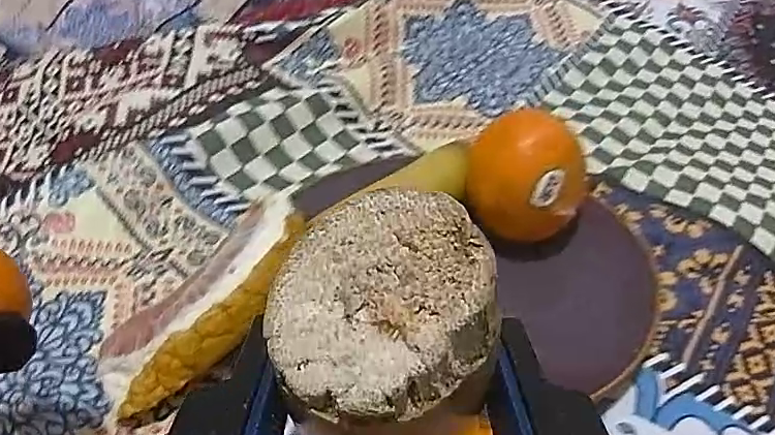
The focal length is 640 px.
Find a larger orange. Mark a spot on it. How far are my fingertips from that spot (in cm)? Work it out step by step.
Where the fingertips would meet: pixel (387, 358), depth ≈ 12.9 cm
Larger orange: pixel (529, 180), depth ≈ 30.0 cm
Ahead = object depth - fingertip depth = 30.0 - 12.9 = 17.1 cm
Right of the fingertips ≈ 6.9 cm
Down from the fingertips ≈ -3.7 cm
Distance = sqrt(ahead^2 + right^2 + down^2) = sqrt(17.1^2 + 6.9^2 + (-3.7)^2) = 18.8 cm
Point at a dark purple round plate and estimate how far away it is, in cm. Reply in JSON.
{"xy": [581, 291], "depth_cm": 29.1}
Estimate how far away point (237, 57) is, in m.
0.456
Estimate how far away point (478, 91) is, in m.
0.447
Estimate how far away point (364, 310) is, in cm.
10.0
